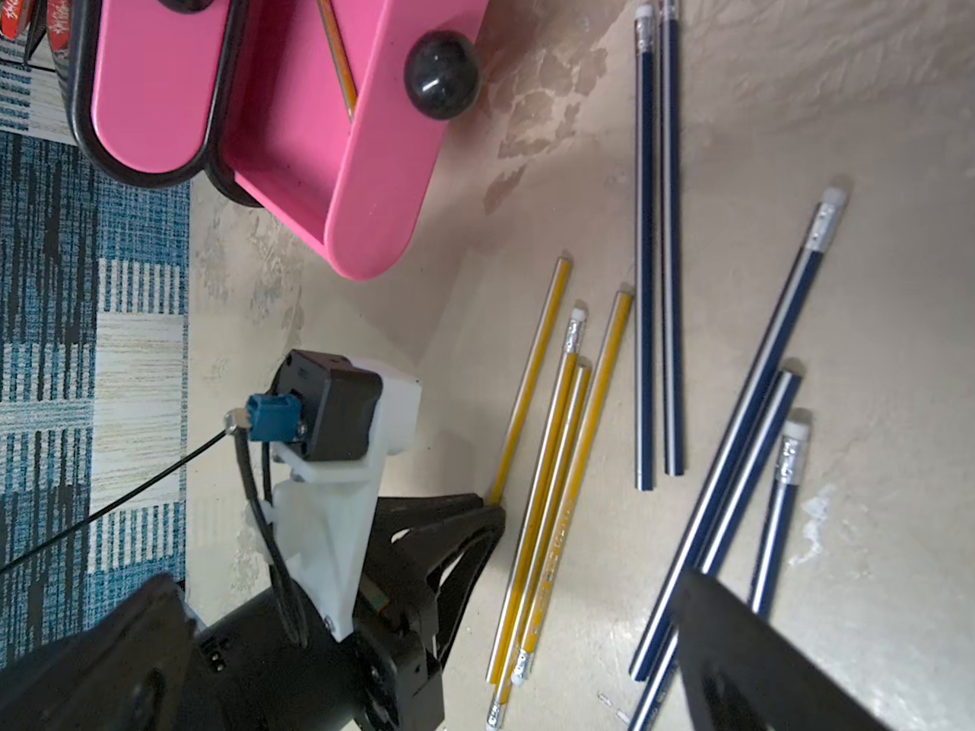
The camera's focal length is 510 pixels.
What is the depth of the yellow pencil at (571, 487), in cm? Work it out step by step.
Actual span ≈ 19.3 cm
Opposite edges: (518, 682), (626, 290)
Apparent span = sqrt((626 - 518)^2 + (682 - 290)^2) = 407 px
Distance from the camera = focal length * actual span / apparent span = 510 * 19.3 / 407 = 24.2 cm
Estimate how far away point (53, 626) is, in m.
0.66
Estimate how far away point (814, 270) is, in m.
0.17
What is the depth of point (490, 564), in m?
0.28
